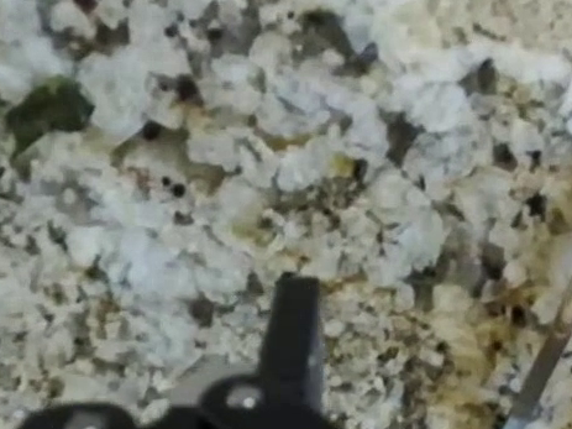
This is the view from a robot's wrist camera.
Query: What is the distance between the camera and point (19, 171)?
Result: ~25.8 centimeters.
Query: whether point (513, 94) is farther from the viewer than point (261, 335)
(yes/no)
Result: No.
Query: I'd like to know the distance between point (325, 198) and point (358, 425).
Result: ~6.8 centimeters.
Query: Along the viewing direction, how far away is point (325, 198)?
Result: ~24.0 centimeters.
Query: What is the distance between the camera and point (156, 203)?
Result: ~25.1 centimeters.
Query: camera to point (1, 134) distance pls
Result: ~25.6 centimeters.
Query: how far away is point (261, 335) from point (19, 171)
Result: ~8.0 centimeters.
